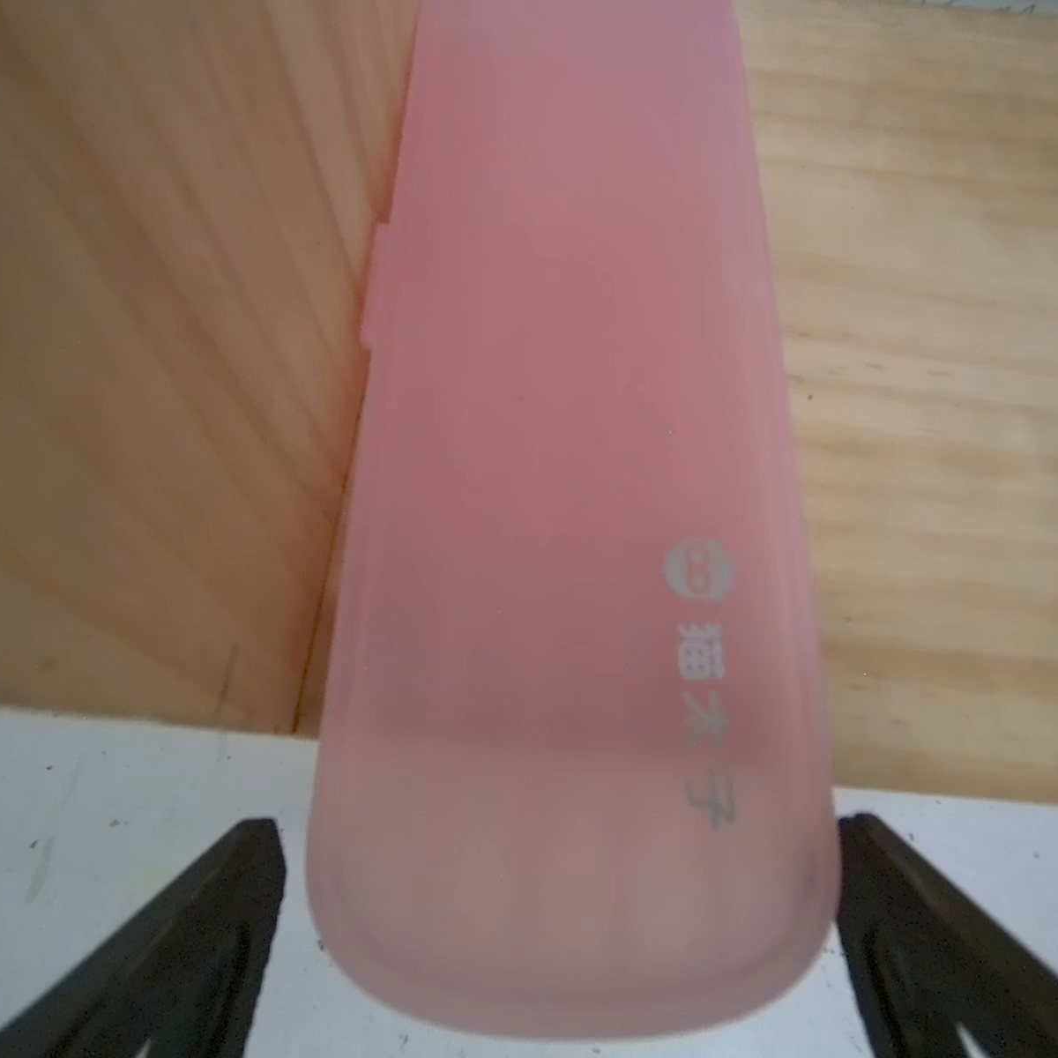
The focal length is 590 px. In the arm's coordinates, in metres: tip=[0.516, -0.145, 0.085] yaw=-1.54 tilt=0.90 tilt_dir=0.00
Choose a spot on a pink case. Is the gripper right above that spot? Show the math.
Pink case: pixel (576, 839)
Going straight down, the gripper lands at: (556, 850)
Offset right in the image ≈ 0.002 m
Offset up in the image ≈ 0.002 m
Image right, in the arm's axes = (cos(yaw), sin(yaw)) = (cos(-1.54), sin(-1.54)) = (0.031, -1.000)
Image up, in the arm's axes = (-sin(yaw), cos(yaw)) = (1.000, 0.031)
Move = offset right * image right + offset up * image up = 0.002 * (0.031, -1.000) + 0.002 * (1.000, 0.031) = (0.002, -0.002) m
Target = tip + move = (0.516, -0.145) + (0.002, -0.002) = (0.518, -0.147) m
Length of the move = sqrt(0.002^2 + (-0.002)^2) = 0.003 m
Lined up (within 0.02 m)? 0.003 < 0.02, so yes
